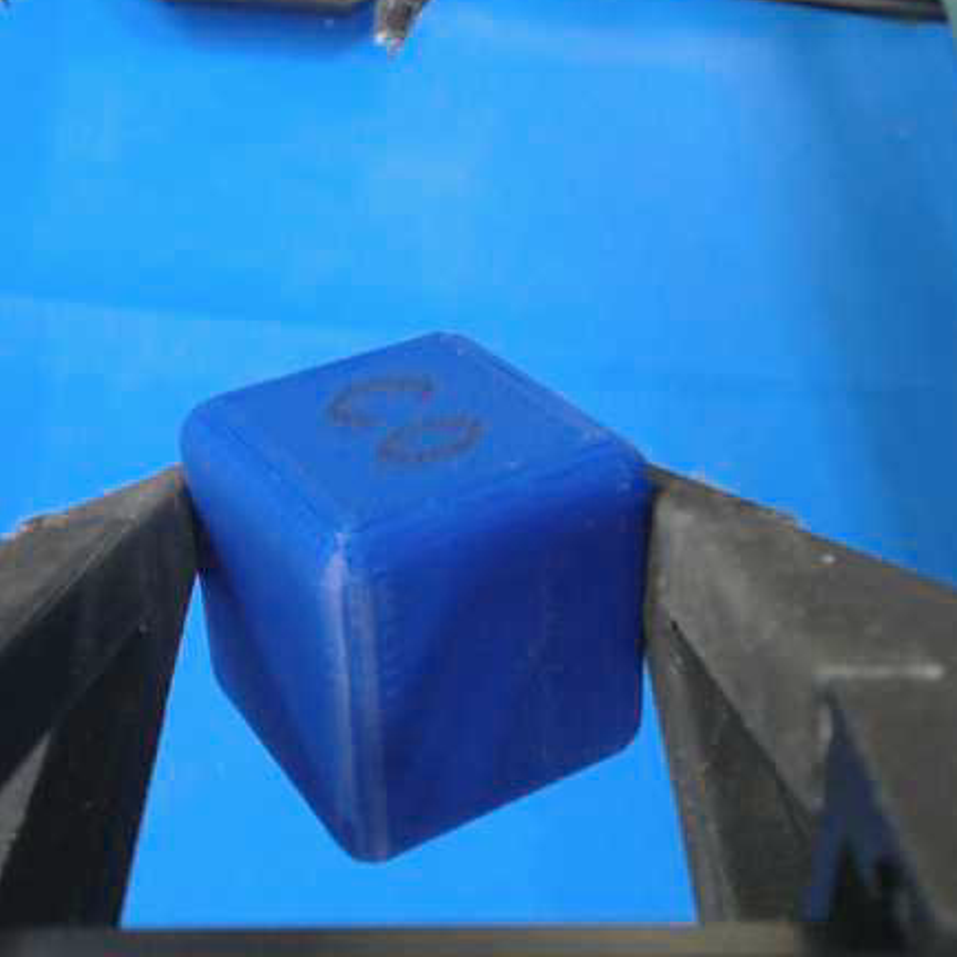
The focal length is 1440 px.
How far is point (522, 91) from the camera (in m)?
0.664
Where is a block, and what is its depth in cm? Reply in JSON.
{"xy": [412, 580], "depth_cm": 13.9}
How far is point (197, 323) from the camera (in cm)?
55.9
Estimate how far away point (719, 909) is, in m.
0.118
